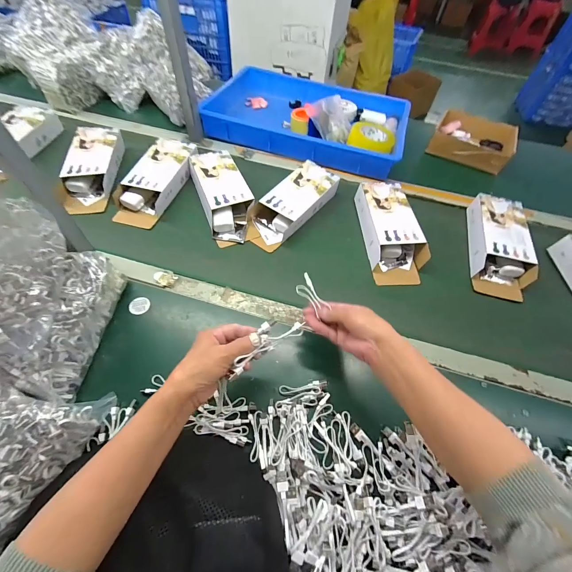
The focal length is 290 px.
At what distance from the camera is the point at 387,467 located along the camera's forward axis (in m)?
0.393

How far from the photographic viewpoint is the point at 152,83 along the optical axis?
792 mm

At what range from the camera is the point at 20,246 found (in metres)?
0.374

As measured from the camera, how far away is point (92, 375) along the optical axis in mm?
443

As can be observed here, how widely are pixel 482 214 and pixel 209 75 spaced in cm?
95.2

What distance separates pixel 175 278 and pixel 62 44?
2.648 feet

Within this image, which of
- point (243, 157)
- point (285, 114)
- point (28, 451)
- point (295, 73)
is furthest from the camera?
point (295, 73)

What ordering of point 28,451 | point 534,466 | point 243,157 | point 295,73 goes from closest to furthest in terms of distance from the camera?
point 534,466 → point 28,451 → point 243,157 → point 295,73

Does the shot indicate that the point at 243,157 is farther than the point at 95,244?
Yes

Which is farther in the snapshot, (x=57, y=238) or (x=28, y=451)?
(x=57, y=238)

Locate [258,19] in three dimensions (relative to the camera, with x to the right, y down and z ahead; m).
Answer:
(-0.137, -1.316, 1.418)

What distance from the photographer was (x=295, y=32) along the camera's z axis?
4.644ft

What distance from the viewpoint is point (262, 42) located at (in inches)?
58.20

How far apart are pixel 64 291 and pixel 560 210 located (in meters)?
1.373

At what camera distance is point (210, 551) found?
0.302m

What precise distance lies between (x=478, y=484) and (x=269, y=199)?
0.563m

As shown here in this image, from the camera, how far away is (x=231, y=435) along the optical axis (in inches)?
15.92

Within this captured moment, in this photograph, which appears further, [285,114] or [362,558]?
[285,114]

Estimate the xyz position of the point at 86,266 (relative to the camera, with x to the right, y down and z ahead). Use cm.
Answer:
(-31.4, -3.0, 45.2)

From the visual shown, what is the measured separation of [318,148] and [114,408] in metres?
0.701

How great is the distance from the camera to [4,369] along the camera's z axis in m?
0.375

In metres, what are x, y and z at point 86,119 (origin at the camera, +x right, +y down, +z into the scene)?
(-0.566, -0.474, 0.817)

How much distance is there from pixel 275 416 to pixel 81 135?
0.783 m
